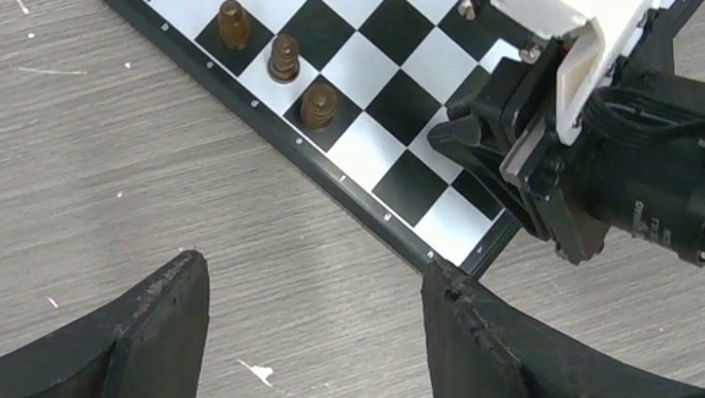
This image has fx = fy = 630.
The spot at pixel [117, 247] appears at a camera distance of 0.340 m.
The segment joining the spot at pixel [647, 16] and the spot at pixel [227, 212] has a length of 0.230 m.
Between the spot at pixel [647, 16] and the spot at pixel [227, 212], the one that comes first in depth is the spot at pixel [647, 16].
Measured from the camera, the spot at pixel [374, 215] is 0.343 m away.
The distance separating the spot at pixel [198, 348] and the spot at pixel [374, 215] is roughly 0.213 m.
